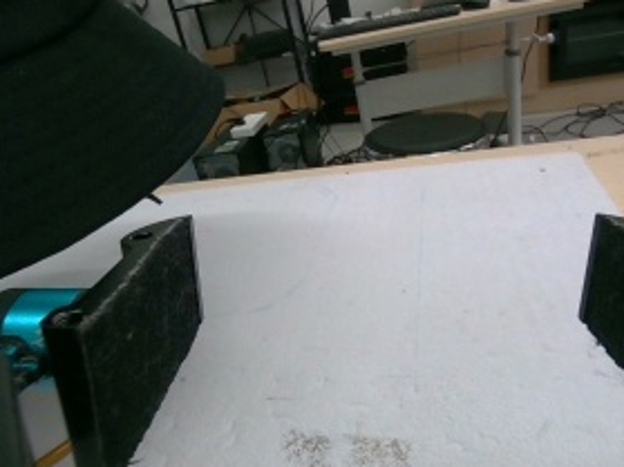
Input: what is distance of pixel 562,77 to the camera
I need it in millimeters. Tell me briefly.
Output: From the viewpoint of this photo, pixel 562,77 is 2407 millimeters away.
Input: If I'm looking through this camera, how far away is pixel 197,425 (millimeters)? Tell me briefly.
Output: The distance from the camera to pixel 197,425 is 218 millimeters.
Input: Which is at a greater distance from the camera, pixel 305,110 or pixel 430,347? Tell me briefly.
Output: In this photo, of pixel 305,110 and pixel 430,347, the more distant one is pixel 305,110.
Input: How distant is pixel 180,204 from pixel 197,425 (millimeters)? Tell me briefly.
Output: Pixel 180,204 lies at a distance from pixel 197,425 of about 283 millimeters.
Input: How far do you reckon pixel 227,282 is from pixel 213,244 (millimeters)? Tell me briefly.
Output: The vector from pixel 227,282 to pixel 213,244 has a length of 64 millimeters.
